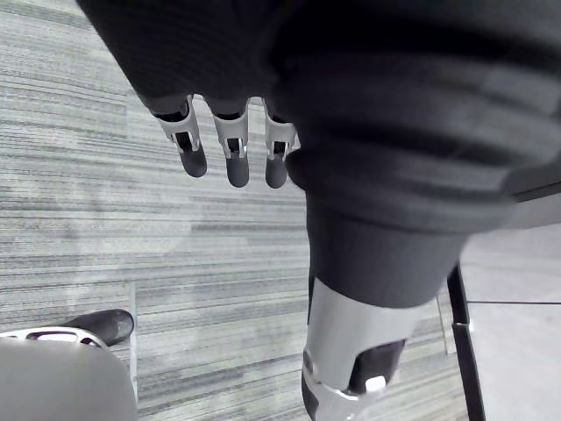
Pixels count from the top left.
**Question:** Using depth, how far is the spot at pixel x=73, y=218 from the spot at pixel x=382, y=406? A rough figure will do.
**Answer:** 92 centimeters

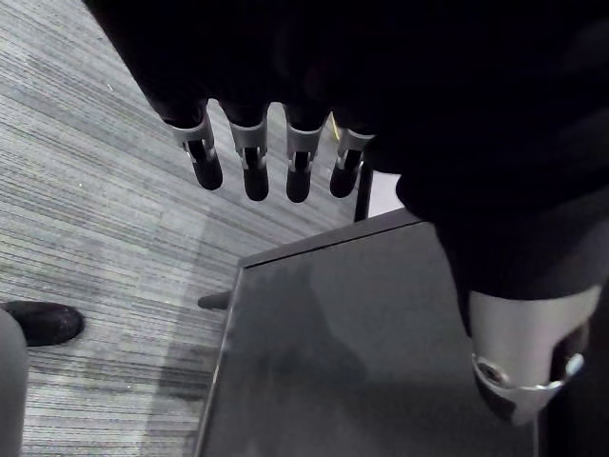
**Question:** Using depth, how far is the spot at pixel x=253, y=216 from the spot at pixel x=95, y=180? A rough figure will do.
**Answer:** 31 centimeters

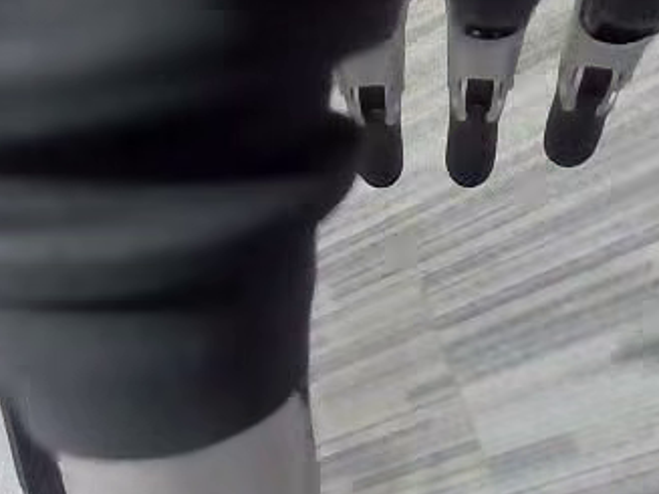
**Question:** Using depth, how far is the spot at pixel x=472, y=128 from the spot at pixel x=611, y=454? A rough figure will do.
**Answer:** 49 centimeters

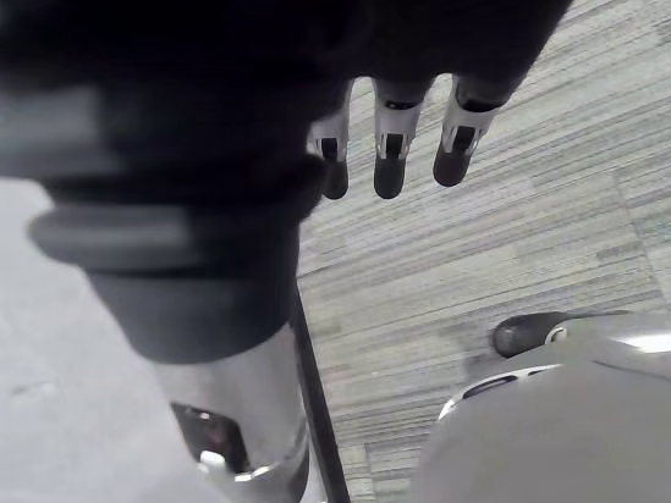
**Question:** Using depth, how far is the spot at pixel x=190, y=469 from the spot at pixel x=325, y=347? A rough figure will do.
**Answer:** 34 centimeters

